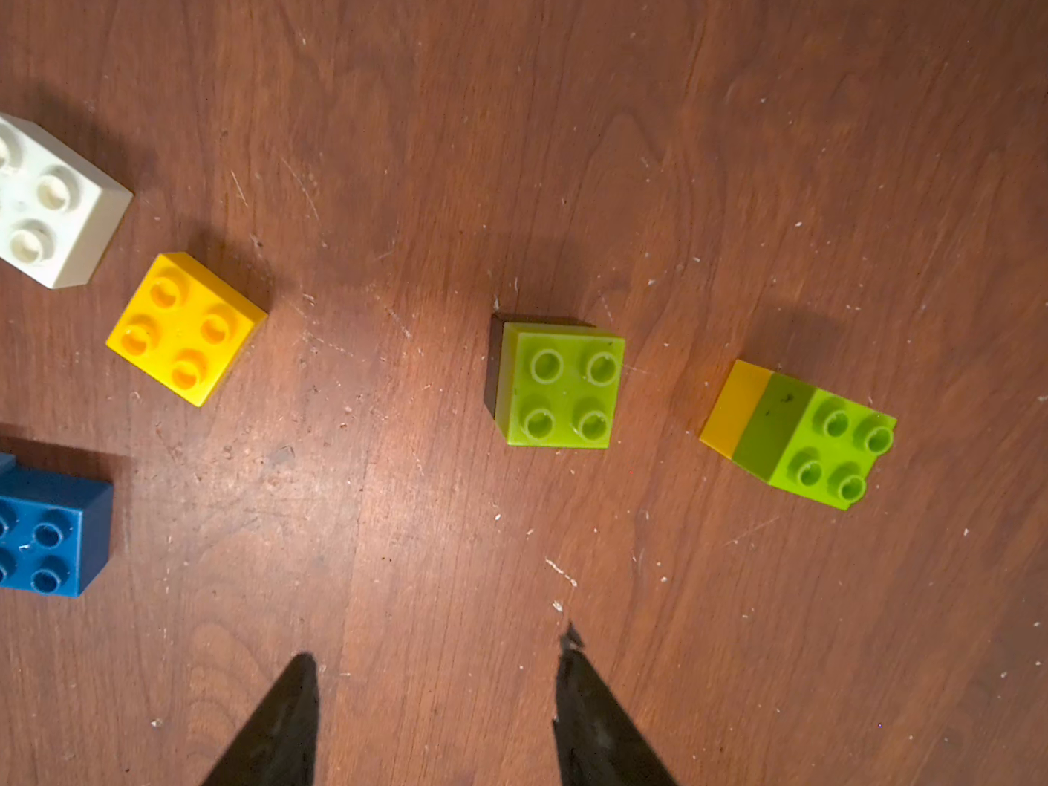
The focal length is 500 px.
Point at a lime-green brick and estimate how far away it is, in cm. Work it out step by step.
Location: (558, 386)
Edge pixels: (553, 447), (564, 325)
Span in the image = √((564 − 553)² + (447 − 325)²) = 122 px
Actual span ≈ 3.3 cm
Depth = focal length × actual span ÷ span in the image = 500 × 3.3 ÷ 122 = 13.5 cm
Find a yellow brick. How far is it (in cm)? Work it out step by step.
Location: (186, 325)
Edge pixels: (150, 375), (217, 278)
Span in the image = √((217 − 150)² + (375 − 278)²) = 118 px
Actual span ≈ 3.3 cm
Depth = focal length × actual span ÷ span in the image = 500 × 3.3 ÷ 118 = 14.0 cm
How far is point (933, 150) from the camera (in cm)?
17.5
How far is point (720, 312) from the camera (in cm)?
18.3
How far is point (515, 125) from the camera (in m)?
0.159
